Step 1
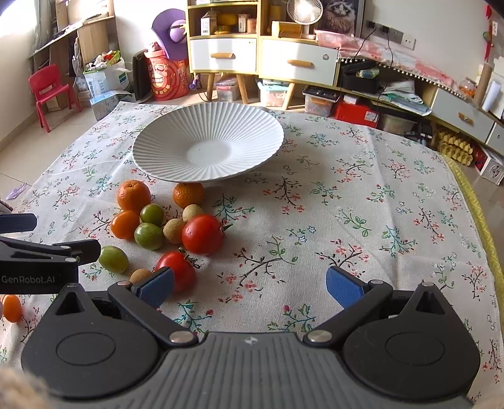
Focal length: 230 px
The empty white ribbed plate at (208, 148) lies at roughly 34 cm from the camera.
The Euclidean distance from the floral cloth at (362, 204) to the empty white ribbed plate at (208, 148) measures 23 cm.
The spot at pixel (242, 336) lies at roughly 6 cm from the camera.
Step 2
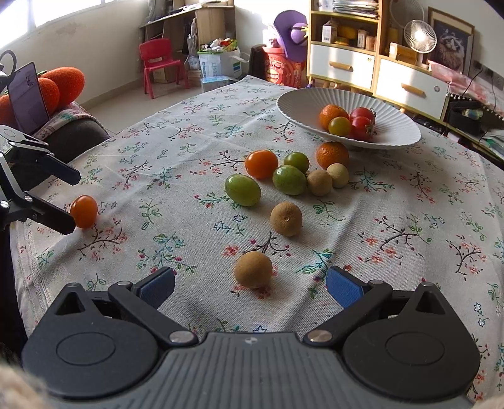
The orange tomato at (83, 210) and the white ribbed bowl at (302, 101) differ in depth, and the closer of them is the orange tomato.
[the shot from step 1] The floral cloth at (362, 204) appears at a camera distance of 27 cm.
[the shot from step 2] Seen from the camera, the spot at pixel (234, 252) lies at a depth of 18 cm.
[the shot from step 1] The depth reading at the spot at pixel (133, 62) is 106 cm.
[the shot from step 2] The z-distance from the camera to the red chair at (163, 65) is 151 cm.
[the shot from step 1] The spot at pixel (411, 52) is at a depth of 86 cm.
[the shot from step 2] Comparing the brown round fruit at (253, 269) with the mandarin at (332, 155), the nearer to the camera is the brown round fruit.
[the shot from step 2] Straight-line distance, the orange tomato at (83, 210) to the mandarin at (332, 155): 27 cm.
